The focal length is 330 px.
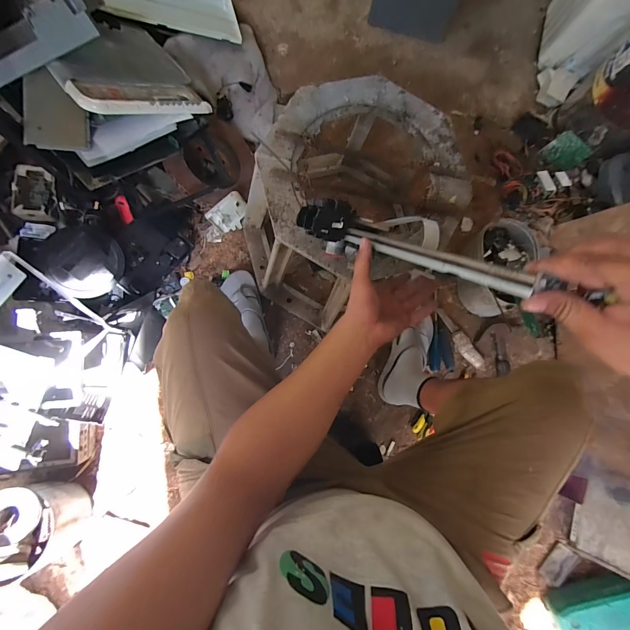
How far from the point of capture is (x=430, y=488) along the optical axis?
438 mm

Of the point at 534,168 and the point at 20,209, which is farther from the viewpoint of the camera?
the point at 534,168

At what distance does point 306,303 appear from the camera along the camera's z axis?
91.2cm

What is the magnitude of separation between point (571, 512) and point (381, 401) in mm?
572

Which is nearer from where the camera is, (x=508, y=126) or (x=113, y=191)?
(x=113, y=191)

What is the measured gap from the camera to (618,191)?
3.226 ft

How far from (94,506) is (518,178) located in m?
1.509

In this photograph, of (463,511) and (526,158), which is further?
(526,158)

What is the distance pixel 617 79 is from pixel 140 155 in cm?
121.8

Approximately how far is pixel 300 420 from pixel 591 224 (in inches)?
42.86

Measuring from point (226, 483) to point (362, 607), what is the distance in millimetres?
140

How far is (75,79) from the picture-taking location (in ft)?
2.115

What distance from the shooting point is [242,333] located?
0.447m

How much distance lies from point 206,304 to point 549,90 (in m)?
1.339

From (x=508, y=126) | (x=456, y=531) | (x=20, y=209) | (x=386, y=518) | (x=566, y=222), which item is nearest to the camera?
(x=386, y=518)

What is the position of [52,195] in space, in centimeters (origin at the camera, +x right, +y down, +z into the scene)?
(-66.0, -30.1, 82.6)

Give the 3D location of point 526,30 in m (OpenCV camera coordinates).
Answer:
(0.739, -0.992, 1.146)

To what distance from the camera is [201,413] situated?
1.289 feet

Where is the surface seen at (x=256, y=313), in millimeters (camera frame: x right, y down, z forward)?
(-153, -3, 856)

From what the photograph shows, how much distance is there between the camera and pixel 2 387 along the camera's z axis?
0.619 metres

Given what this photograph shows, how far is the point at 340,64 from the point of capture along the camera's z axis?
3.492 feet

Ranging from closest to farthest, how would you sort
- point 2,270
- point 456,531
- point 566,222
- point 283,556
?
1. point 283,556
2. point 456,531
3. point 2,270
4. point 566,222

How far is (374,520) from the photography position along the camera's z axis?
319 mm
